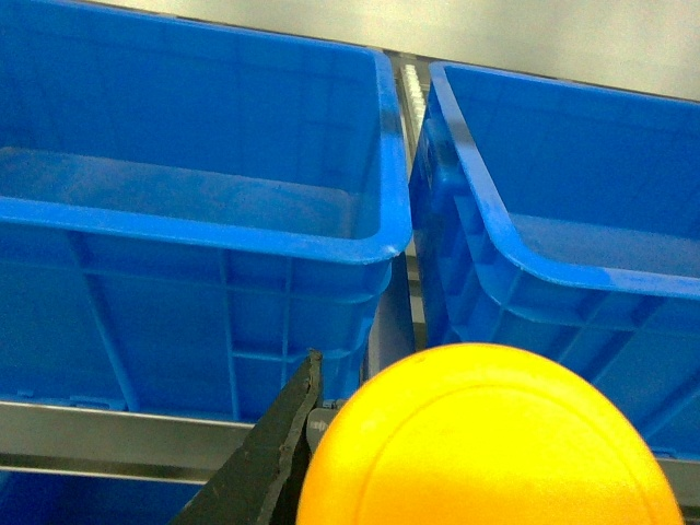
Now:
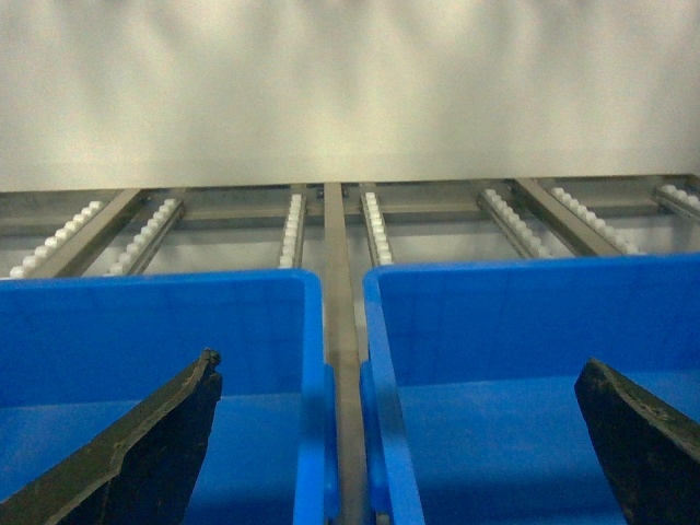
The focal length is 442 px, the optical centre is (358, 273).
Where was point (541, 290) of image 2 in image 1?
[589, 119]
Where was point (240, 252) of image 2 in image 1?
hidden
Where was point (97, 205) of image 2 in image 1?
hidden
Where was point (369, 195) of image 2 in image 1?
[408, 67]
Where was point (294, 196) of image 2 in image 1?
hidden
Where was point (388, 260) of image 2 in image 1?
hidden
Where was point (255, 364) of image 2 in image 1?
[304, 148]
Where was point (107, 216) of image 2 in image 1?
hidden
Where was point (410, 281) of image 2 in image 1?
[471, 82]
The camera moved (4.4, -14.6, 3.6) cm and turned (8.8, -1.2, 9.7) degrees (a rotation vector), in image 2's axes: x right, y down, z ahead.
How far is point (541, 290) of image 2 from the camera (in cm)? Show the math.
Same point in image 1: (589, 119)
Lens distortion: small
Without the rotation = (589, 119) rotated by (-8.8, 1.2, -9.7) degrees = (567, 155)
Disparity in y = 155 − 290 = -135 px
Pixels from centre = 155 − 273 = -118 px
Depth = (focal length × move down − pixels from centre × move ahead) / disparity = (442 × (-14.6) − (-118) × 3.6) / (-135) = (-6453.2 − (-424.8)) / (-135) = -6028.4 / (-135) = 44.7 cm
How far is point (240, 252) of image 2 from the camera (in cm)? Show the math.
Same point in image 1: hidden, so can't triangulate
Depth ≈ 105.7 cm
